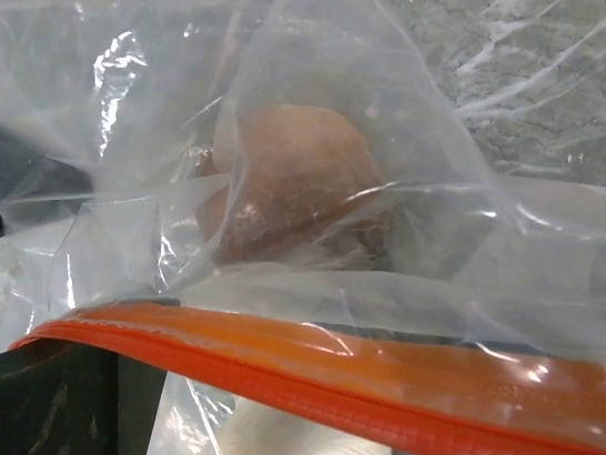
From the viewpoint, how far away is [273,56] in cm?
17.0

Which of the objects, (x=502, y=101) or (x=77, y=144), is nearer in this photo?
(x=502, y=101)

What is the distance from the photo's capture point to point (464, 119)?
14.2 cm

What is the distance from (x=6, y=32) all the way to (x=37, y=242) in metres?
0.120

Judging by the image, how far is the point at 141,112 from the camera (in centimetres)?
20.5

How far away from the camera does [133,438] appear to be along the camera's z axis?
109mm

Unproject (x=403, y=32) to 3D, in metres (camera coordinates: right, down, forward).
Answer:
(0.034, -0.065, 0.147)

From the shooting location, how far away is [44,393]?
7.2 cm

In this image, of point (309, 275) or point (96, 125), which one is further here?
point (96, 125)

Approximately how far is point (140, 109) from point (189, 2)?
0.172 feet

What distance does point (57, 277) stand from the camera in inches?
9.88

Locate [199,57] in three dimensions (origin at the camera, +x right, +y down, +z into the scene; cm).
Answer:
(-4.4, -7.3, 18.7)

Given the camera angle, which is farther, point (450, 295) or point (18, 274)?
point (18, 274)

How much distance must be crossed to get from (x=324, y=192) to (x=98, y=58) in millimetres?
143

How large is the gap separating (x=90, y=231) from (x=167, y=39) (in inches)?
4.29

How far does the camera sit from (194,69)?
18.8 cm

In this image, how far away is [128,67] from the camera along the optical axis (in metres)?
0.205
